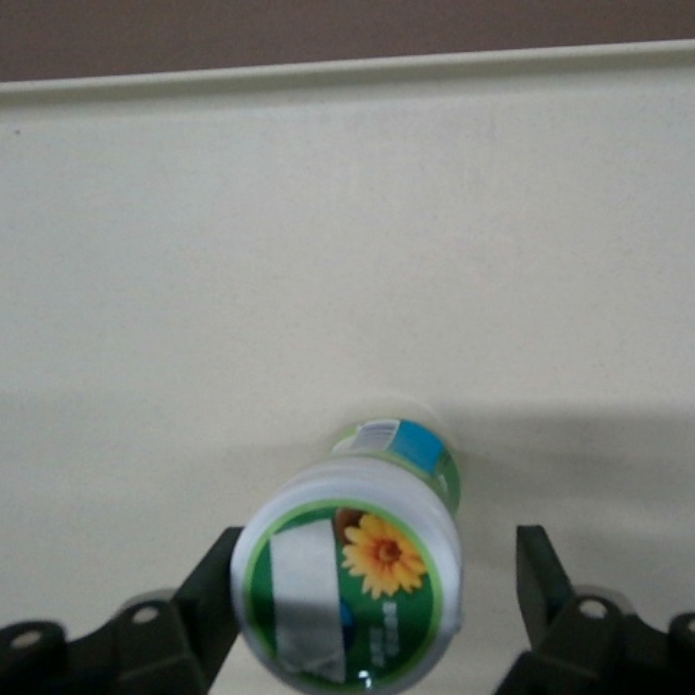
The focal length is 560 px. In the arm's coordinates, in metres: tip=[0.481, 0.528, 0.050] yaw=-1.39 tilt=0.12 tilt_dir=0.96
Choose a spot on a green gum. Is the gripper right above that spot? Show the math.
Green gum: at (356, 579)
Going straight down, the gripper lands at: (387, 540)
Offset right in the image ≈ -0.001 m
Offset up in the image ≈ 0.004 m
Image right, in the arm's axes = (cos(yaw), sin(yaw)) = (cos(-1.39), sin(-1.39)) = (0.180, -0.984)
Image up, in the arm's axes = (-sin(yaw), cos(yaw)) = (0.984, 0.180)
Move = offset right × image right + offset up × image up = -0.001 × (0.180, -0.984) + 0.004 × (0.984, 0.180) = (0.004, 0.002) m
New position = tip + move = (0.481, 0.528) + (0.004, 0.002) = (0.485, 0.530) m
Length of the move = √(0.004² + 0.002²) = 0.004 m
Lined up (within 0.02 m)? 0.004 < 0.02, so yes
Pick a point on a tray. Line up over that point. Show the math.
Tray: at (171, 290)
Going straight down, the gripper lands at: (387, 540)
Offset right in the image ≈ -0.091 m
Offset up in the image ≈ 0.076 m
Image right, in the arm's axes = (cos(yaw), sin(yaw)) = (cos(-1.39), sin(-1.39)) = (0.180, -0.984)
Image up, in the arm's axes = (-sin(yaw), cos(yaw)) = (0.984, 0.180)
Move = offset right × image right + offset up × image up = -0.091 × (0.180, -0.984) + 0.076 × (0.984, 0.180) = (0.058, 0.103) m
New position = tip + move = (0.481, 0.528) + (0.058, 0.103) = (0.539, 0.631) m
Length of the move = √(0.058² + 0.103²) = 0.118 m
Lined up before the move (within 0.02 m)? 0.118 ≥ 0.02, so no
